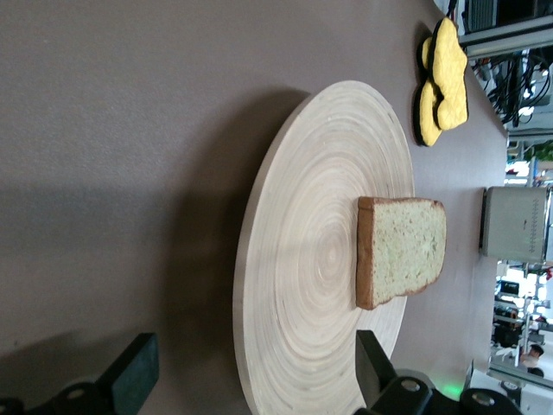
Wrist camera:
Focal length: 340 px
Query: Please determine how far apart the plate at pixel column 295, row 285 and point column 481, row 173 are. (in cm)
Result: 105.6 cm
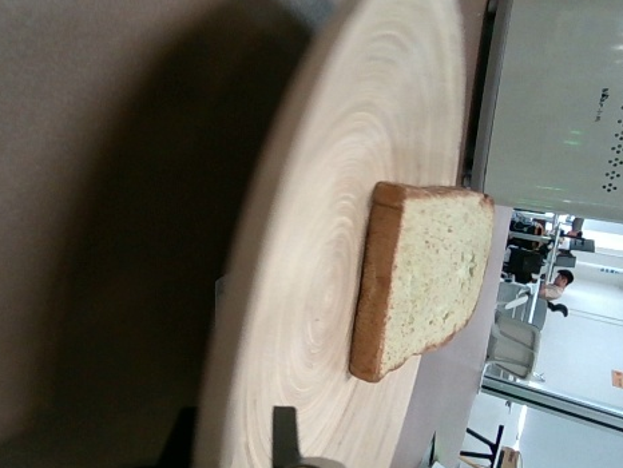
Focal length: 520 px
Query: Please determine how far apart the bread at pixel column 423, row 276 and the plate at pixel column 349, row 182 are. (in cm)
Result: 9.9 cm
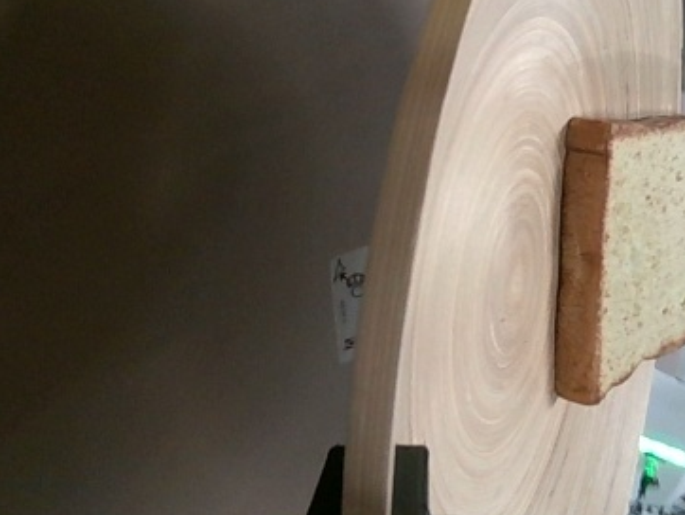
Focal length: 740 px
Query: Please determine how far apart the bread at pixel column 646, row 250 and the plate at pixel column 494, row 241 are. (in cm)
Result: 8.4 cm
